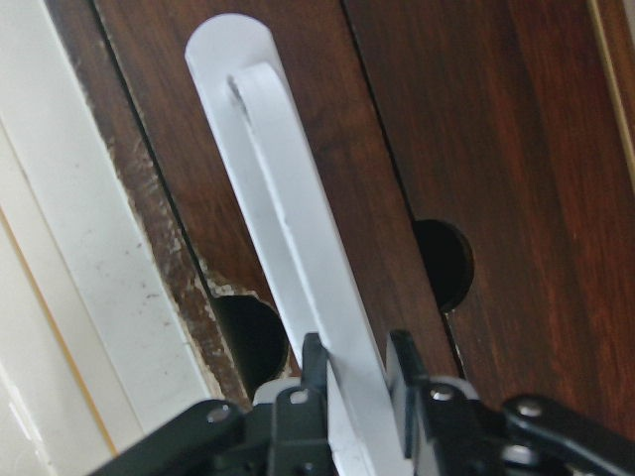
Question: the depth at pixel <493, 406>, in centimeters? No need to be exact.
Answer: ~20 cm.

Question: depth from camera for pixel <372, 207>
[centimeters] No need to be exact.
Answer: ~18 cm.

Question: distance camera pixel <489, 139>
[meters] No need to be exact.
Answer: ~0.18 m.

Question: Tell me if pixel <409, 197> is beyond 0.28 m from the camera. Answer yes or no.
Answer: No.

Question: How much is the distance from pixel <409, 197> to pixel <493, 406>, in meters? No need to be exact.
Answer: ~0.10 m.

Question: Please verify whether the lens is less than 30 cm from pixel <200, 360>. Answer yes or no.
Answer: Yes.

